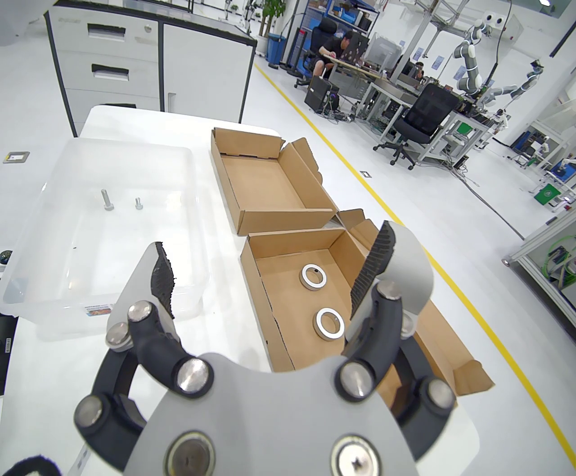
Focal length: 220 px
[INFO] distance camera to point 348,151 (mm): 2853
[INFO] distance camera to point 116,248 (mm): 343
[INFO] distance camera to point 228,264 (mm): 384
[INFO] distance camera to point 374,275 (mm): 90
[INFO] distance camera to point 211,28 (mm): 799
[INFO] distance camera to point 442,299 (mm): 1561
